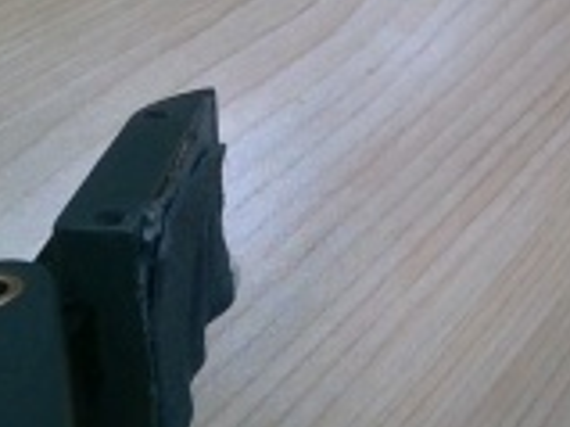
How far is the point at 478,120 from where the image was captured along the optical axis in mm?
181

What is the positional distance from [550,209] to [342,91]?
0.180ft

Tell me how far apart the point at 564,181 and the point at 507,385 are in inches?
2.04

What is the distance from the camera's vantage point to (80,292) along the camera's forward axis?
0.075 m

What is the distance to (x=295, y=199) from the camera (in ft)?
0.540

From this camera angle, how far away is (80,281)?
0.245 feet

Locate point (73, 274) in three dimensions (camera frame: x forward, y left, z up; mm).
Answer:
(75, 19, -5)

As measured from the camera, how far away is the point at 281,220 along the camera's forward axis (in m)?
0.162

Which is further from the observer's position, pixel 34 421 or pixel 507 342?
pixel 507 342

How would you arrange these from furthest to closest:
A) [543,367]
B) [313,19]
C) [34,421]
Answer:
[313,19], [543,367], [34,421]

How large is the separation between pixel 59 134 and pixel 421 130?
79 millimetres

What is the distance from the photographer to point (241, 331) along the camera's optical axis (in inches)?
5.99

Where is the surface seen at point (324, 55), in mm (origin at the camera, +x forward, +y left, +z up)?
(180, -9, 37)

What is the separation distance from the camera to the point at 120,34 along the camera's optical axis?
17.2 cm

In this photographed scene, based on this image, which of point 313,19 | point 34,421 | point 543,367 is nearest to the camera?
point 34,421

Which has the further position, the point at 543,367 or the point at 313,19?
the point at 313,19

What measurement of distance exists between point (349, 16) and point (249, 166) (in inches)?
1.92

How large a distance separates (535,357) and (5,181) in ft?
0.368

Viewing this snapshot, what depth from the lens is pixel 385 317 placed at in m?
0.158

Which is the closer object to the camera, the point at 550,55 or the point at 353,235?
the point at 353,235

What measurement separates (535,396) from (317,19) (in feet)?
0.319

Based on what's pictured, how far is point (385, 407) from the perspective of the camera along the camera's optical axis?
0.498 feet

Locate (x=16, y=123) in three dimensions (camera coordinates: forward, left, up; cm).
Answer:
(16.0, 5.4, 1.8)
